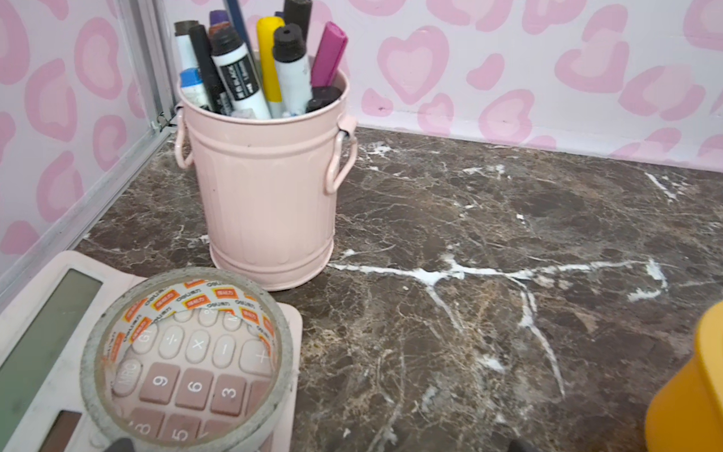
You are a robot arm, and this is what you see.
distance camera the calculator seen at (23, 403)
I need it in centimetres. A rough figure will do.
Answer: 15 cm
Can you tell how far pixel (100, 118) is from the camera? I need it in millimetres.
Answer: 365 mm
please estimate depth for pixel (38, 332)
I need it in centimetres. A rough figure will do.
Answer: 17 cm
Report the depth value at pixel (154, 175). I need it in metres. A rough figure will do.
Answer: 0.32 m
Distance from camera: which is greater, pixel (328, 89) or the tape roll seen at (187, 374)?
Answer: Pixel (328, 89)
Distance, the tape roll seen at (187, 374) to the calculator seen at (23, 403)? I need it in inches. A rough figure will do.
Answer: 3 in
